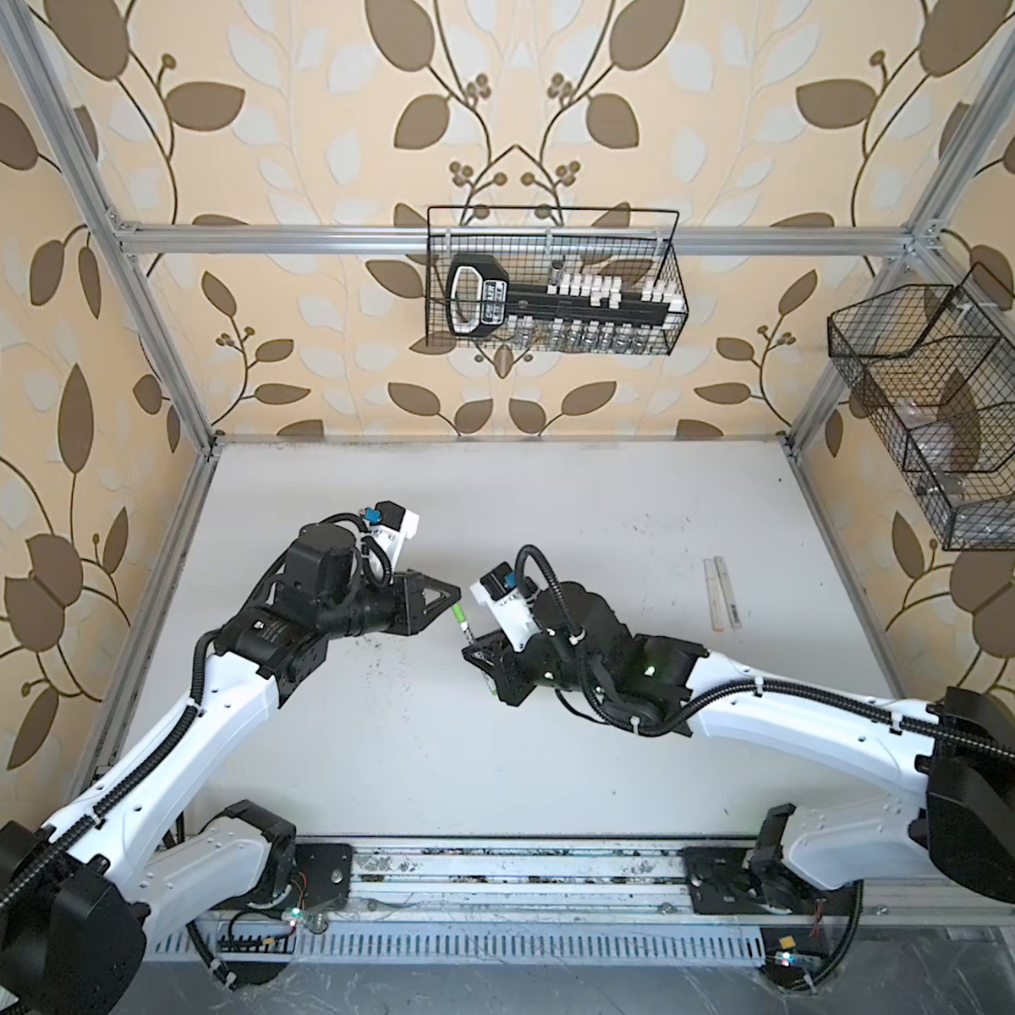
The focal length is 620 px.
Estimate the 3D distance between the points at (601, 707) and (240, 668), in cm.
33.2
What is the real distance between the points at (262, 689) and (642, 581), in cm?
69.0
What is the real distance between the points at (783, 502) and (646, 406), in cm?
30.8
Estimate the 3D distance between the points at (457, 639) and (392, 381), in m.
0.596
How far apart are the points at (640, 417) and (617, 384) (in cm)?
10.0
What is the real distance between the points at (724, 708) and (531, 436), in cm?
82.9
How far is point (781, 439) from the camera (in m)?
1.264
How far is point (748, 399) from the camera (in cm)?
119.8
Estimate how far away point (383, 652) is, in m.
0.954
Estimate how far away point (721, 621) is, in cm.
97.1
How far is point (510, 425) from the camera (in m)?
1.262
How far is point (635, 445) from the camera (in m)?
1.245
